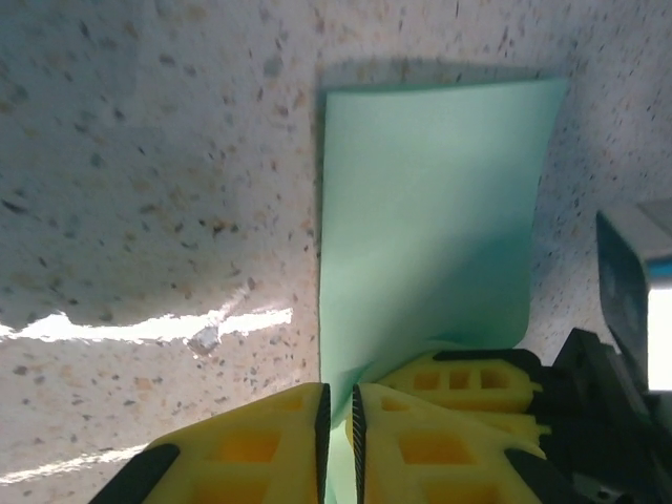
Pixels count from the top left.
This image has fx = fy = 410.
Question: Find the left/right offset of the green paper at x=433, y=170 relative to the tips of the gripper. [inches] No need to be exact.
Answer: Right: 1 in

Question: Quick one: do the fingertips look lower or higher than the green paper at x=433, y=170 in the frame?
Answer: Lower

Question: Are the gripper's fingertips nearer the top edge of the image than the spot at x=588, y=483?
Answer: Yes

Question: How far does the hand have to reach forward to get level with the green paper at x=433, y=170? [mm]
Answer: 59 mm

